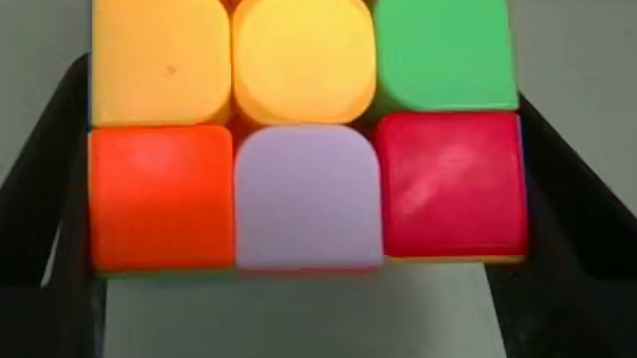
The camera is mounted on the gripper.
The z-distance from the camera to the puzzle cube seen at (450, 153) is 9.7 cm.
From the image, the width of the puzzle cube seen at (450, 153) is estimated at 1.9 cm.
